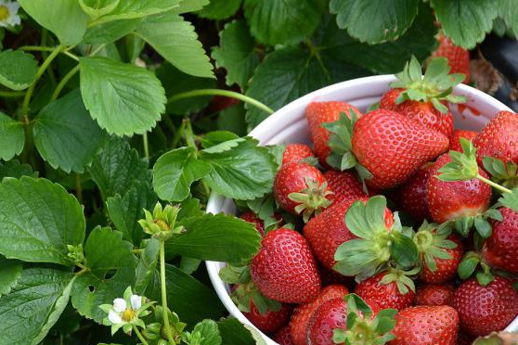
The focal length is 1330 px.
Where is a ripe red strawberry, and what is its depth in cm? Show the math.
Location: (394, 146)
Edges: (352, 145), (446, 148)
Apparent size = sqrt((446 - 352)**2 + (148 - 145)**2) = 94 px
Actual size ~ 4.1 cm
Depth = focal length * actual size / apparent size = 1330 * 4.1 / 94 = 58.0 cm
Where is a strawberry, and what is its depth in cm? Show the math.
Location: (355, 241)
Edges: (310, 244), (395, 228)
Apparent size = sqrt((395 - 310)**2 + (244 - 228)**2) = 86 px
Actual size ~ 3.7 cm
Depth = focal length * actual size / apparent size = 1330 * 3.7 / 86 = 57.2 cm
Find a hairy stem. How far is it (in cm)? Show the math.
Location: (224, 94)
Edges: (172, 95), (273, 110)
Apparent size = sqrt((273 - 172)**2 + (110 - 95)**2) = 102 px
Actual size ~ 5.0 cm
Depth = focal length * actual size / apparent size = 1330 * 5.0 / 102 = 65.2 cm
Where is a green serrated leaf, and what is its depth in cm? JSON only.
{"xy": [32, 220], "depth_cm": 58.0}
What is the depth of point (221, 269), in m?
0.591
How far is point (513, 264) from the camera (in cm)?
55.8
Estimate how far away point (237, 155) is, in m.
0.602
